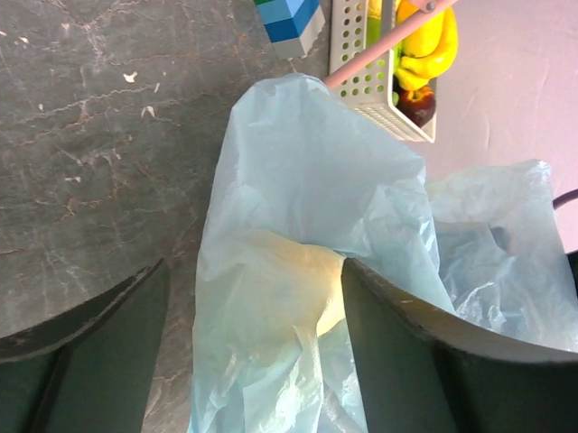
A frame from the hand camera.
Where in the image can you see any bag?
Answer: <304, 171>
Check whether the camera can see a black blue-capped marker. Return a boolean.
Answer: false
